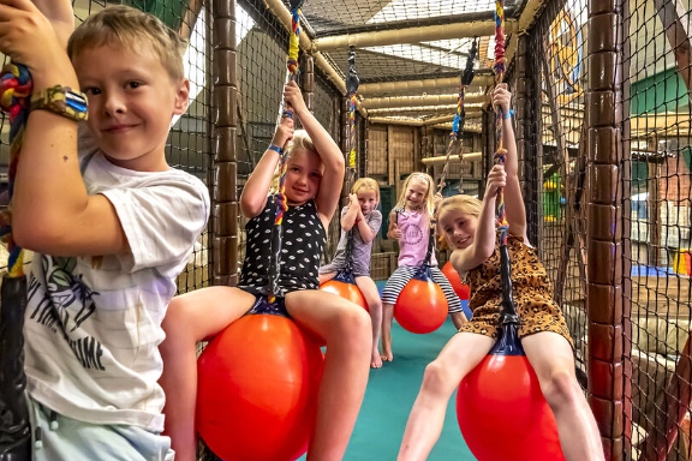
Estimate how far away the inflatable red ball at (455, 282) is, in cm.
468.0
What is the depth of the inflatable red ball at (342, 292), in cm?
254.5
